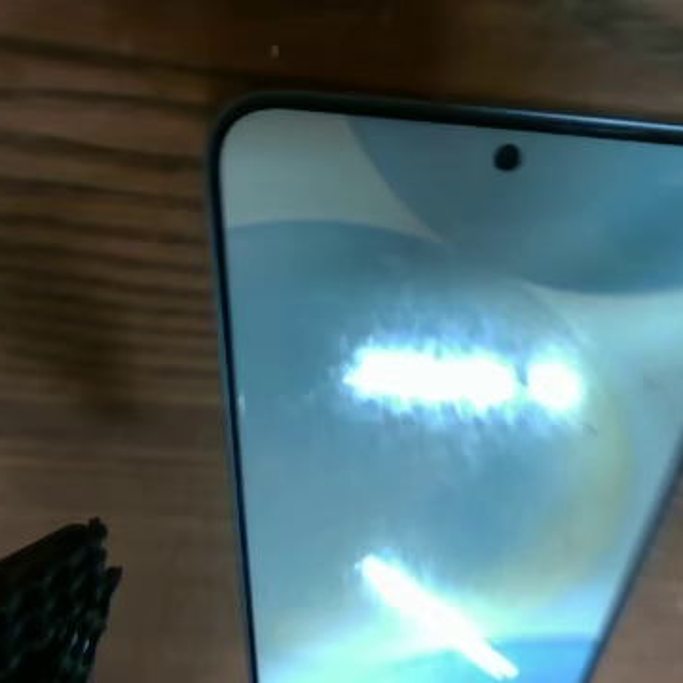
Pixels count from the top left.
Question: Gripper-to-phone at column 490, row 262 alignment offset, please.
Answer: right by 1.5 centimetres / up by 4.1 centimetres

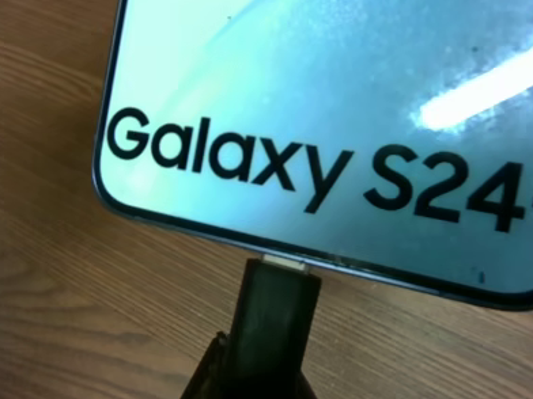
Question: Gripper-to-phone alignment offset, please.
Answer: right by 1.5 centimetres / up by 5.8 centimetres

